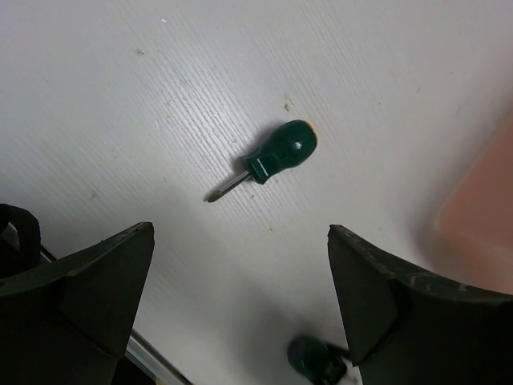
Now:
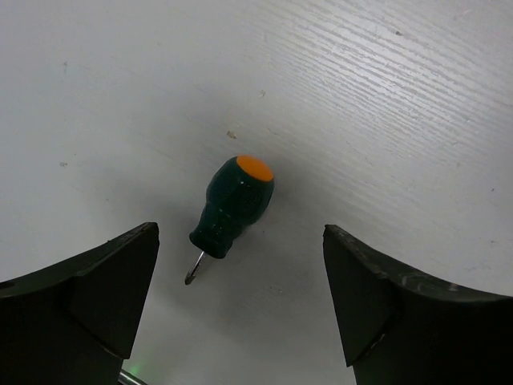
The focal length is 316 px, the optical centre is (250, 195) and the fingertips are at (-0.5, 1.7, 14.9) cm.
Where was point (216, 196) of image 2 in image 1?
[278, 137]
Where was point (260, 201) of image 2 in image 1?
[304, 153]
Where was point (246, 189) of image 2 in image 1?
[301, 141]
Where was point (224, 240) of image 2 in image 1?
[269, 171]
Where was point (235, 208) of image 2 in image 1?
[285, 152]
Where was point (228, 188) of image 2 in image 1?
[288, 135]
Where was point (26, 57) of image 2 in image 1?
out of view
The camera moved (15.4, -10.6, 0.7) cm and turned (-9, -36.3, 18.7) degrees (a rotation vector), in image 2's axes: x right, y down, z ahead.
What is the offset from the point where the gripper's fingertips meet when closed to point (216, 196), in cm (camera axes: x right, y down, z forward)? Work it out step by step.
In image 1: (278, 137)
Lens distortion: small
With the camera's turn undone = (278, 137) rotated by (9, 36.3, -18.7) degrees = (490, 7)
Disparity in x = 490 - 216 = 274 px
Pixels from centre = 490 - 250 = 240 px
Depth = (focal length * move right - pixels from centre * move ahead) / disparity = (316 * 15.4 - 240 * 0.7) / 274 = (4866.4 - 168) / 274 = 4698.4 / 274 = 17.1 cm
Right of the camera = (x - centre x) * depth / focal length = (216 - 250) * 17.1 / 316 = -1.8 cm
Down from the camera = (y - centre y) * depth / focal length = (196 - 195) * 17.1 / 316 = 0.1 cm
Offset = (right, down, depth) - fingertips = (-1.8, 0.1, 17.1) - (-0.5, 1.7, 14.9) = (-1.3, -1.6, 2.2) cm
Between the fingers? no
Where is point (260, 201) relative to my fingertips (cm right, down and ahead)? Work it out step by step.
In image 1: (304, 153)
Lens distortion: small
With the camera's turn undone = (304, 153) rotated by (9, 36.3, -18.7) degrees = (543, 7)
Disparity in x = 543 - 260 = 283 px
Pixels from centre = 543 - 250 = 293 px
Depth = (focal length * move right - pixels from centre * move ahead) / disparity = (316 * 15.4 - 293 * 0.7) / 283 = (4866.4 - 205.1) / 283 = 4661.3 / 283 = 16.5 cm
Right of the camera = (x - centre x) * depth / focal length = (260 - 250) * 16.5 / 316 = 0.5 cm
Down from the camera = (y - centre y) * depth / focal length = (201 - 195) * 16.5 / 316 = 0.3 cm
Offset = (right, down, depth) - fingertips = (0.5, 0.3, 16.5) - (-0.5, 1.7, 14.9) = (1.0, -1.4, 1.6) cm
Between the fingers? no
